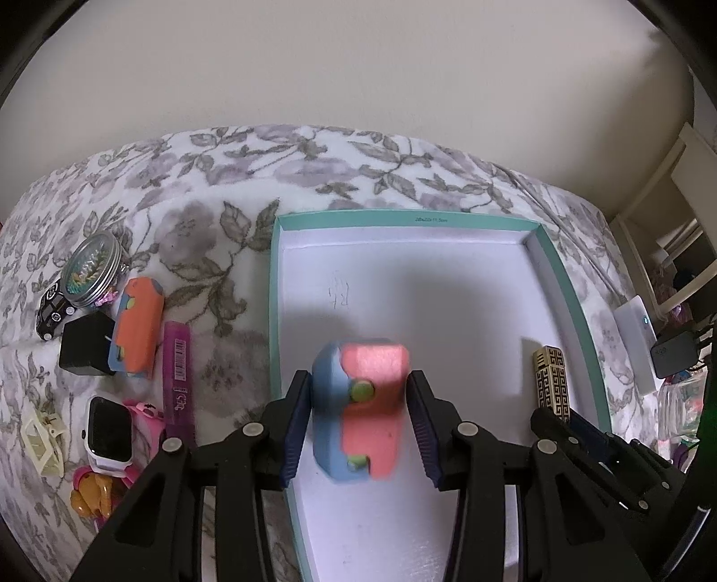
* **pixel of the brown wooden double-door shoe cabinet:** can't see any brown wooden double-door shoe cabinet
* **viewer distance to the flowered bed cover near column 215, row 215:** 20 cm
* **the purple stick vs the spot at column 348, row 480 farther:** the purple stick
* **the spot at column 539, row 406 observed depth:** 15 cm
* **depth reading for the spot at column 413, row 525:** 12 cm
* **the teal box near column 569, row 287 depth from viewpoint:** 18 cm
